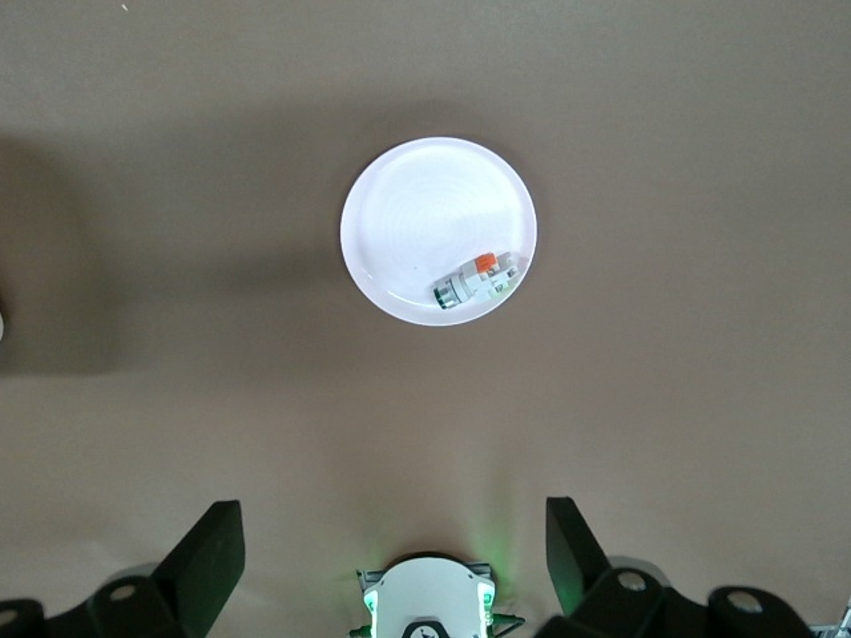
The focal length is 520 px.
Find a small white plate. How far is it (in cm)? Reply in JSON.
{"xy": [439, 202], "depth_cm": 49.1}
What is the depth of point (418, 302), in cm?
53.4
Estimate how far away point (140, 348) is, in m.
0.56
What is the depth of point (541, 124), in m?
0.46
